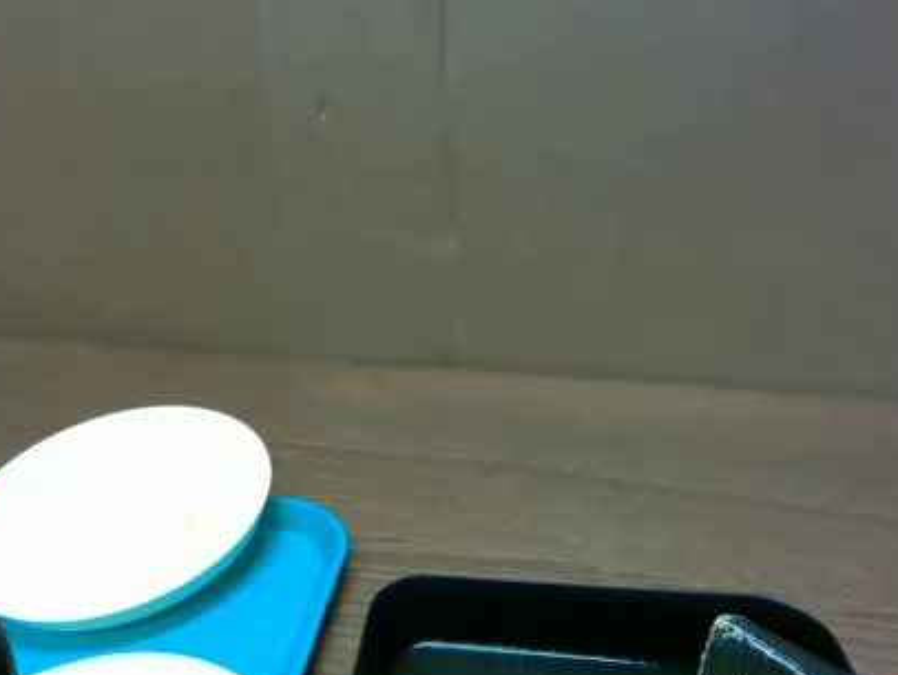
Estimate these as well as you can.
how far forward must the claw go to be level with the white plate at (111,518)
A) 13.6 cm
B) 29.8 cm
B
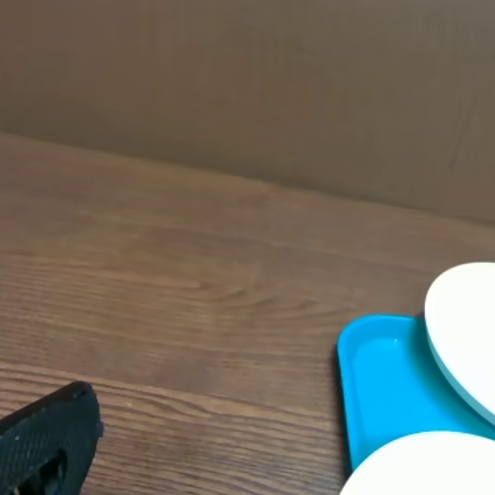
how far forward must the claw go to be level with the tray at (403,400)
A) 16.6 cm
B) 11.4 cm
A
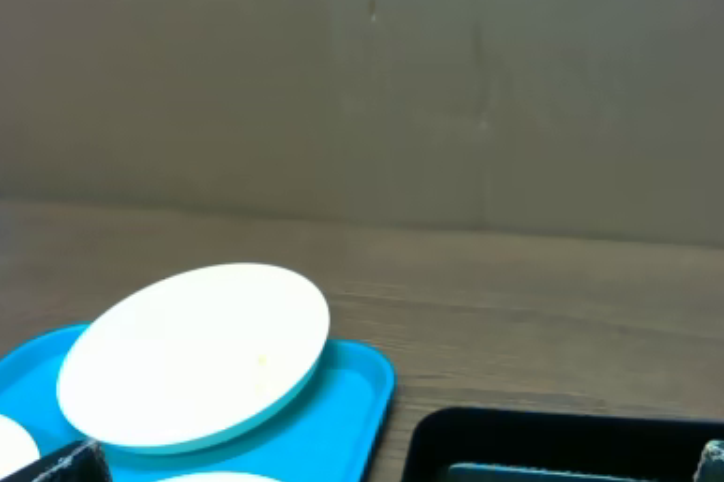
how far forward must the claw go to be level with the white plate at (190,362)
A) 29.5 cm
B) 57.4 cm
A
